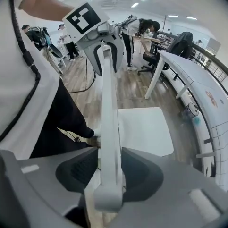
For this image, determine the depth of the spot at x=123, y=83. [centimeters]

Close to 137.0 cm.

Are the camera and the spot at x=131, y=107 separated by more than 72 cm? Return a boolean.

True

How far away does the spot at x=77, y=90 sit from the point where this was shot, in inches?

Approximately 52.1 in.

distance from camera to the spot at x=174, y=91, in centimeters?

Depth: 127.5 cm.

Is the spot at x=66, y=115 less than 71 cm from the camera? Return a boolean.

True

